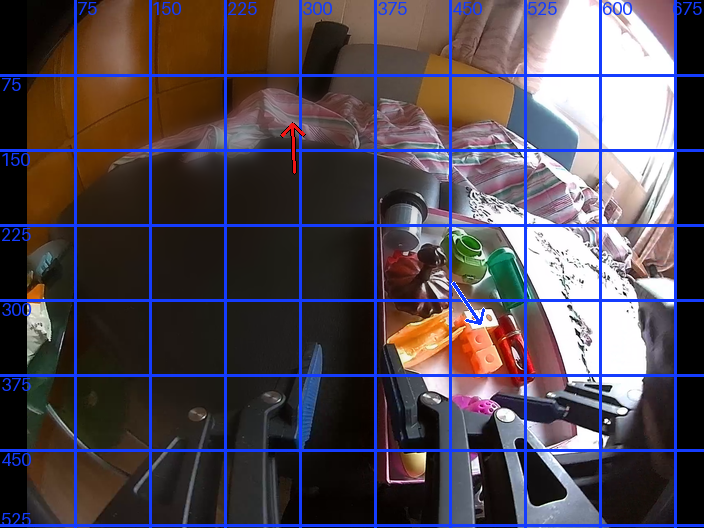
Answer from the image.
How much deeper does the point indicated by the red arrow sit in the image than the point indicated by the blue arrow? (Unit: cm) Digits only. 29.9
